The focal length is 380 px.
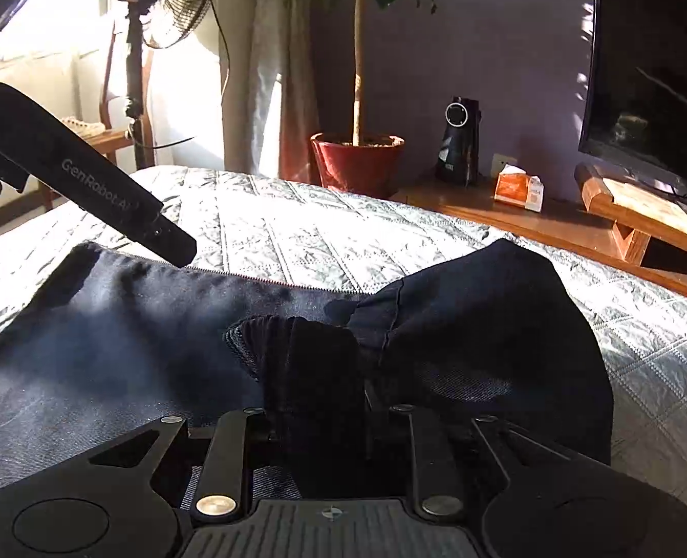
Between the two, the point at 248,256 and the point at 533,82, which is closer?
the point at 248,256

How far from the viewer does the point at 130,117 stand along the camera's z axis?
91.0 cm

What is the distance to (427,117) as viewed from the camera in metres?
1.181

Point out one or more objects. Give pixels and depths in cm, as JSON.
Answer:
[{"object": "dark garment", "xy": [127, 340], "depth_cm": 23.3}, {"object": "fan", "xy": [179, 7], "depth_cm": 79.0}]

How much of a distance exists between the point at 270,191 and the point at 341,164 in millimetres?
500

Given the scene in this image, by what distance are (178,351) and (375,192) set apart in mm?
842

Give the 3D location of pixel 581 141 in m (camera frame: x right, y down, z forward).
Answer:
(0.590, -0.351, 0.773)

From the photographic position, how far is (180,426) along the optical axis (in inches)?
3.19

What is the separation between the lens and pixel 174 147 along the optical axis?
1.212 m

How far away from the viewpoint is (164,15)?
2.673ft

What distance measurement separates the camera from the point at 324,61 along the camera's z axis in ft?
3.715

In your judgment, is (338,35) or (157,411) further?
(338,35)

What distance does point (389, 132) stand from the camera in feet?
4.054

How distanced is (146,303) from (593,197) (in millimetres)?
845

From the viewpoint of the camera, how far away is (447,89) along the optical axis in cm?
110.9

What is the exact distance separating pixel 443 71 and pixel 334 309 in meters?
1.131

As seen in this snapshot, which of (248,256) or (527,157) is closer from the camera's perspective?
(248,256)

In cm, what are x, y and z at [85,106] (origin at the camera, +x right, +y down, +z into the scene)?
(-150.3, -105.6, 171.5)
